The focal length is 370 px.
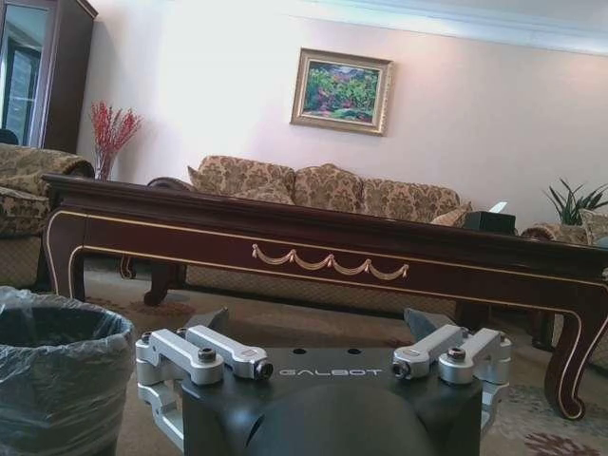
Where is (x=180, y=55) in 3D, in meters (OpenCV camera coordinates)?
(-1.019, -1.501, 3.174)

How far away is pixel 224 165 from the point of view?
9.431ft

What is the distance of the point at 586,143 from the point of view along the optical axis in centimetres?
316.5

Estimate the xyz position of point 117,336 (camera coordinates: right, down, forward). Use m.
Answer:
(-0.250, 0.145, 0.507)

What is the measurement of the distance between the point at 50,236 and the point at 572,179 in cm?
372.7

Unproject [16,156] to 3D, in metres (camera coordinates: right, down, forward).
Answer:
(-1.312, -0.345, 1.710)

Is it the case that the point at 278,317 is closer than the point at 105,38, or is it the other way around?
the point at 278,317

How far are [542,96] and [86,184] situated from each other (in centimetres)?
357.8

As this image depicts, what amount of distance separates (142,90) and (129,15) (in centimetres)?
66.0

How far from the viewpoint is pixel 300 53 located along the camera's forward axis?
3.163m

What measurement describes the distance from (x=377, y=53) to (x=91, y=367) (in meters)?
3.325

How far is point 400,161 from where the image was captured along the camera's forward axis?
3171mm

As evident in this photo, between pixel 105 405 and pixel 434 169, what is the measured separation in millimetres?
3115

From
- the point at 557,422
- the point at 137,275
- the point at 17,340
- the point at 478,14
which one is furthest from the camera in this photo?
the point at 478,14

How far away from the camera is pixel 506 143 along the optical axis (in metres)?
3.167

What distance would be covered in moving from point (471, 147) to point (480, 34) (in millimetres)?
979

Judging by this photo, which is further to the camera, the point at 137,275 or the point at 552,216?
the point at 552,216

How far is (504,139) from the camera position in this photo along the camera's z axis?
10.391 feet

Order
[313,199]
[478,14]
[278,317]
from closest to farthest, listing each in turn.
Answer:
1. [278,317]
2. [313,199]
3. [478,14]

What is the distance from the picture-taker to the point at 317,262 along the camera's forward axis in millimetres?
1081

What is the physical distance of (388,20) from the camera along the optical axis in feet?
10.406

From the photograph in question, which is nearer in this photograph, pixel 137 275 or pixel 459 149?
pixel 137 275

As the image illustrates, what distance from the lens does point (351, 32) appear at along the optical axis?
317.4 cm
